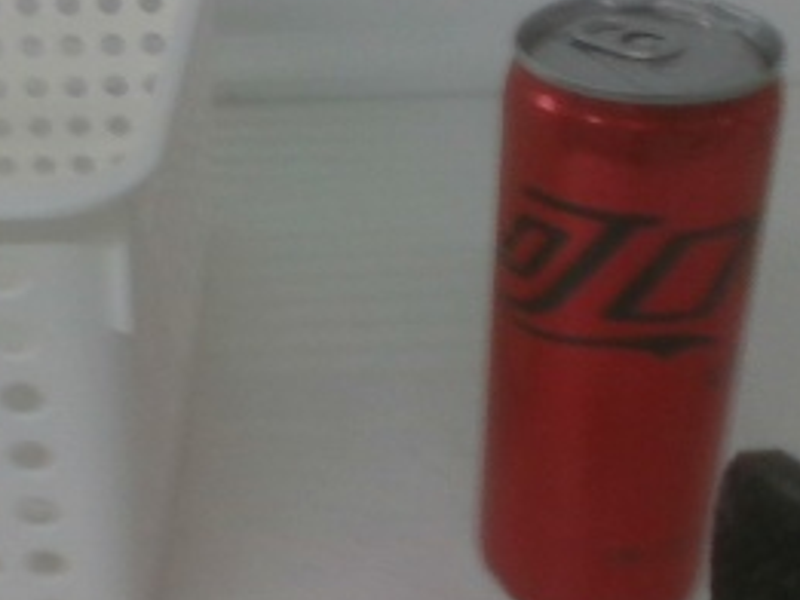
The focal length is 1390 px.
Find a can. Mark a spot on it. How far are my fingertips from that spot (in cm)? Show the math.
Where the fingertips would meet: pixel (294, 570), depth: about 11.9 cm
Can: pixel (639, 117), depth: about 26.4 cm
Forward = object depth - fingertip depth = 26.4 - 11.9 = 14.5 cm
Right of the fingertips: about 7.0 cm
Down from the fingertips: about -4.9 cm
Straight-line distance = sqrt(forward^2 + right^2 + down^2) = sqrt(14.5^2 + 7.0^2 + (-4.9)^2) = 16.8 cm
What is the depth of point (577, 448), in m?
0.311
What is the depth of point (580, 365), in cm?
29.8
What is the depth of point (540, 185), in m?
0.281
